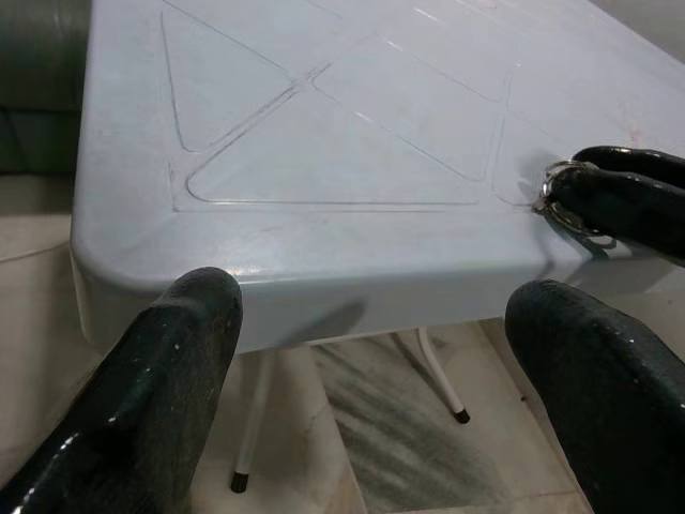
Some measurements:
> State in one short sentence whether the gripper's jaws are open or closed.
The gripper's jaws are open.
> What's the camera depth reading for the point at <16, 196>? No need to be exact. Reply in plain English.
The z-distance from the camera to the point at <16, 196> is 0.96 m.
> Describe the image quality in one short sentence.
The image is a little soft and grainy, but the main objects are clear.
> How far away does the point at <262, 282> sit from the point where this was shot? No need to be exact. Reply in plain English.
The point at <262, 282> has a depth from the camera of 0.14 m.
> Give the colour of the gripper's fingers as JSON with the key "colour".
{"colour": "black"}
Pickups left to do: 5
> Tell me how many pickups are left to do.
5 pickups
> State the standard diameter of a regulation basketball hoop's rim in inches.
18 inches
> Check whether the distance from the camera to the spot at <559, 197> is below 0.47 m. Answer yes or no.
Yes
